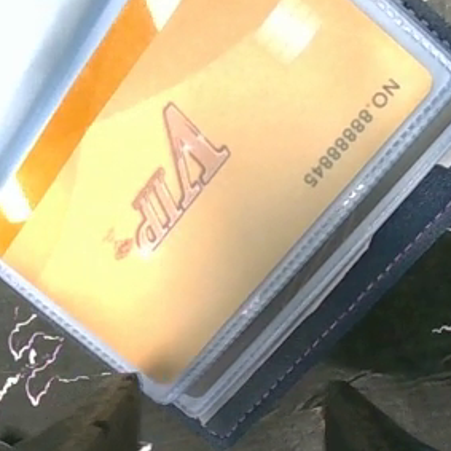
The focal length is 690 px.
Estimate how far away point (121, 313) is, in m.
0.151
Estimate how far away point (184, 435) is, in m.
0.174
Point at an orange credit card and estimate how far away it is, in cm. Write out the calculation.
Position in the image: (268, 90)
Endpoints: (93, 60), (305, 232)
Size in pixels = √((305 - 93)² + (232 - 60)²) = 273 px
Real size ≈ 5.3 cm
Depth = focal length × real size / size in pixels = 690 × 5.3 / 273 = 13.4 cm
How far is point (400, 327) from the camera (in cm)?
15.5
